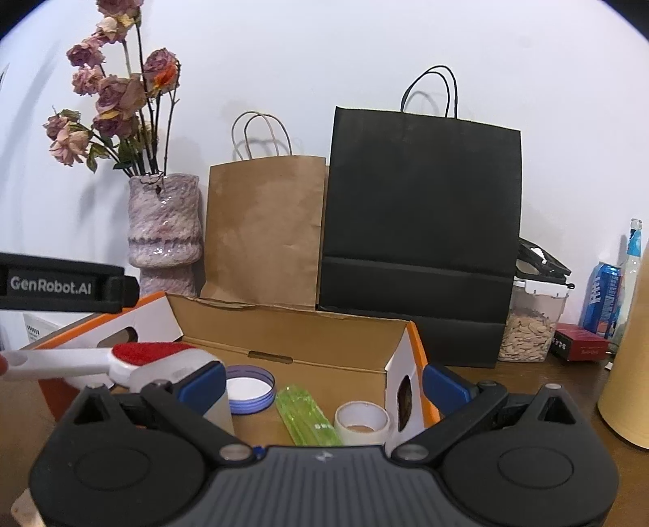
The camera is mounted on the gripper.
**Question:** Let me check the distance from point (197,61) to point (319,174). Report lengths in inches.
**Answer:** The distance of point (197,61) from point (319,174) is about 15.3 in.

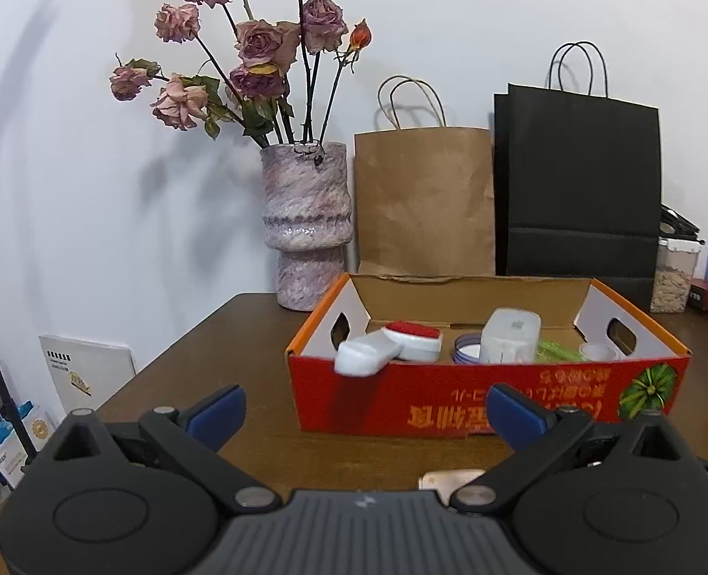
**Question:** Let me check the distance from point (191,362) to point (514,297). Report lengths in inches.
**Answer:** The distance of point (191,362) from point (514,297) is about 15.7 in.

